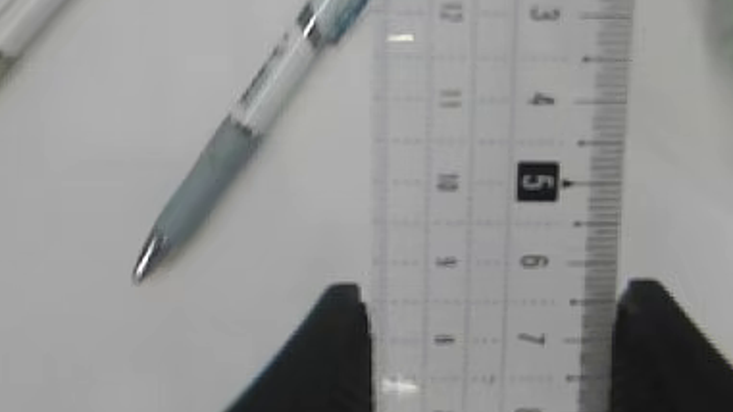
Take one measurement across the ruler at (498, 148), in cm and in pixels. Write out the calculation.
Physical span ≈ 3.1 cm
Edges: (374, 145), (622, 151)
Span in pixels = √((622 − 374)² + (151 − 145)²) = 248 px
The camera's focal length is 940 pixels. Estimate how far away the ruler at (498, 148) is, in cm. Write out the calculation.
Depth = focal length × physical span ÷ span in pixels = 940 × 3.1 ÷ 248 = 11.8 cm
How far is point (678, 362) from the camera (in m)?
0.095
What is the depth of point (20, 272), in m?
0.293
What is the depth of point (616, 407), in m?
0.108
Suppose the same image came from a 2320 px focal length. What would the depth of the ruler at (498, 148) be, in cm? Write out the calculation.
Depth = focal length × physical span ÷ span in pixels = 2320 × 3.1 ÷ 248 = 29.0 cm
